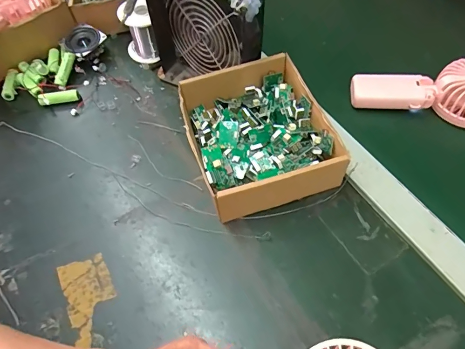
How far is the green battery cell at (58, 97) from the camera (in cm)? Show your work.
Edge pixels: (37, 100), (80, 94)
Actual size ≈ 5.7 cm
Size in the image = √((80 − 37)² + (100 − 94)²) = 43 px
Focal length ≈ 360 px
Distance = focal length × actual size / size in the image = 360 × 5.7 / 43 = 47.7 cm
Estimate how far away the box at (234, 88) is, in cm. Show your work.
Edge pixels: (194, 157), (326, 115)
Actual size ≈ 15.2 cm
Size in the image = √((326 − 194)² + (157 − 115)²) = 139 px
Distance = focal length × actual size / size in the image = 360 × 15.2 / 139 = 39.4 cm
